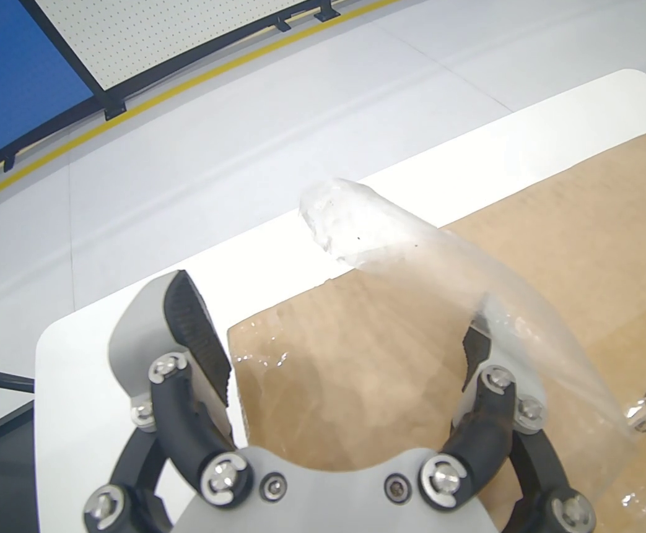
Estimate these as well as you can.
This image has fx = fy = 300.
[INFO] viewer distance to the spot at pixel (215, 109): 5.5 feet
[INFO] further back: the spot at pixel (403, 80) or the spot at pixel (531, 138): the spot at pixel (403, 80)
[INFO] d_depth(the spot at pixel (245, 15), the spot at pixel (516, 360)): 5.7 feet
[INFO] farther of the spot at pixel (249, 84) and the spot at pixel (500, 348): the spot at pixel (249, 84)
[INFO] spatial distance the spot at pixel (215, 109) to the spot at pixel (403, 80): 3.4 feet
